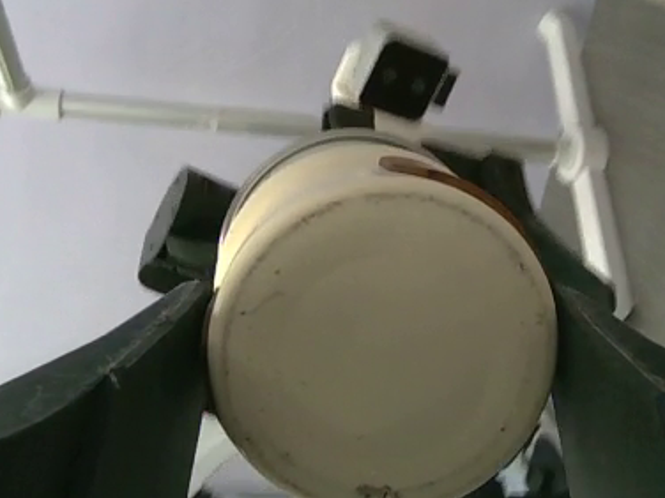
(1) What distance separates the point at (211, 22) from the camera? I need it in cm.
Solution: about 72.0 cm
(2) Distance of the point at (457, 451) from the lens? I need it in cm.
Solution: about 13.1 cm
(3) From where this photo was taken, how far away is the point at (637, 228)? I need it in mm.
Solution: about 596 mm
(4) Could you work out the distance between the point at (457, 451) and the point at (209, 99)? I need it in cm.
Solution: about 67.6 cm
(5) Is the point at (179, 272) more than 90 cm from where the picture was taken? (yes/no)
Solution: no
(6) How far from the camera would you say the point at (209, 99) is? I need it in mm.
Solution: about 757 mm
